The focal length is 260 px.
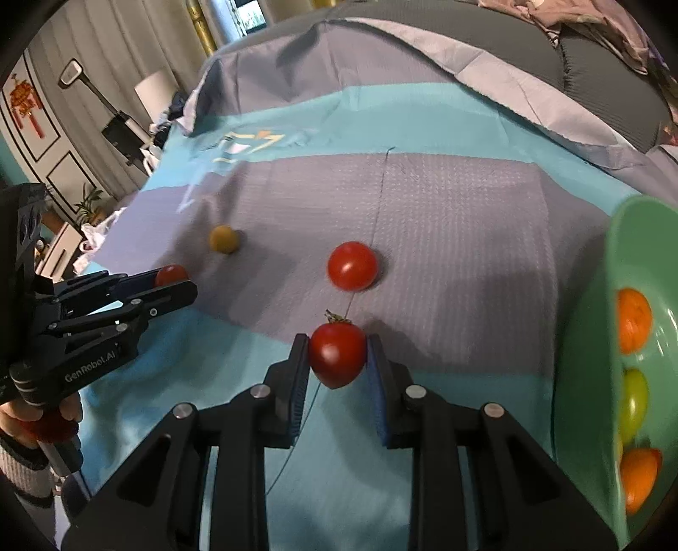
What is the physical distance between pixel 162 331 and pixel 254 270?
3.96 inches

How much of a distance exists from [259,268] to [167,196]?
0.875 ft

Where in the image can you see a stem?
(337, 318)

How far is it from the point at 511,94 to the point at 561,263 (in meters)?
0.277

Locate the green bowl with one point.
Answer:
(594, 339)

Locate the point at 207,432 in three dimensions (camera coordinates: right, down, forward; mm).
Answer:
(-40, 46, 61)

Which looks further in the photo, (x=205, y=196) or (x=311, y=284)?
(x=205, y=196)

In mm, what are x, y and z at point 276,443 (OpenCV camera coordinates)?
(-19, 49, 63)

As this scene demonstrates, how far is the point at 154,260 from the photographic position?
9.54 inches

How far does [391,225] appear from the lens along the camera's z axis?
0.181 m

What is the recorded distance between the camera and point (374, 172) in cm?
19.7

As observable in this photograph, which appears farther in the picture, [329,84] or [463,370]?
[329,84]

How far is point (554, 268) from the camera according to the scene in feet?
0.358

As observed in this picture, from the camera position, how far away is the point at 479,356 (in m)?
0.110

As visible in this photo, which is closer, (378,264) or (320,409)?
(320,409)

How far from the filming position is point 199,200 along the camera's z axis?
23.0 cm

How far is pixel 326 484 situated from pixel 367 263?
0.420 feet

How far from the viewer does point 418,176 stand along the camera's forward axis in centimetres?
18.3

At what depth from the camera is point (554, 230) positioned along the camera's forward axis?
0.121 metres
